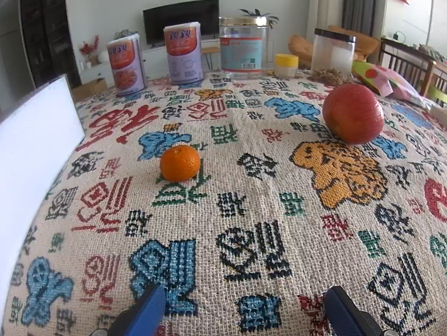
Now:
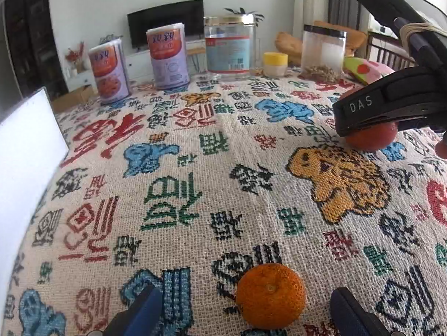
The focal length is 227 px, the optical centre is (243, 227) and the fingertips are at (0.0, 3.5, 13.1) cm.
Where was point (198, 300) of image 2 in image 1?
[202, 267]
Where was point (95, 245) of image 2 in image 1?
[107, 218]
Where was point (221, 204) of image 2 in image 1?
[228, 186]
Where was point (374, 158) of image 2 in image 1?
[374, 155]
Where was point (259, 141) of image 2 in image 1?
[266, 134]
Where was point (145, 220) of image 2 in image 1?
[157, 197]
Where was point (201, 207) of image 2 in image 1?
[210, 188]
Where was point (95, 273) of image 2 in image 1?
[106, 243]
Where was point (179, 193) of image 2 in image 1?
[189, 176]
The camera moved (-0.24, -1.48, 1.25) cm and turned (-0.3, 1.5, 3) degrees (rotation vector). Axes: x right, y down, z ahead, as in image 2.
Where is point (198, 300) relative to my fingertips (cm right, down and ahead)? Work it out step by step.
Match in image 1: (202, 267)
Lens distortion: small
With the camera's turn undone = (202, 267) rotated by (0.3, -1.5, -3) degrees = (198, 268)
Disparity in y = 268 - 300 = -32 px
Pixels from centre = 268 - 227 = 41 px
Depth = (focal length * move down - pixels from centre * move ahead) / disparity = (227 * (-1.48) - 41 * 1.25) / (-32) = (-335.96 - 51.25) / (-32) = -387.21 / (-32) = 12.1 cm
Right of the camera ~ -2.5 cm
Down from the camera ~ 4.1 cm
Offset = (right, down, depth) - fingertips = (-2.5, 4.1, 12.1) - (0.0, 3.5, 13.1) = (-2.5, 0.6, -1.0) cm
Between the fingers? maybe
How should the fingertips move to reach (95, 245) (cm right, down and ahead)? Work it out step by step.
Match in image 1: (107, 218)
Lens distortion: too large to triangulate
Depth by eye ~ 13.6 cm
Right of the camera ~ -10.6 cm
Down from the camera ~ 1.3 cm
Offset = (right, down, depth) - fingertips = (-10.6, 1.3, 13.6) - (0.0, 3.5, 13.1) = (-10.6, -2.2, 0.5) cm
Between the fingers? no
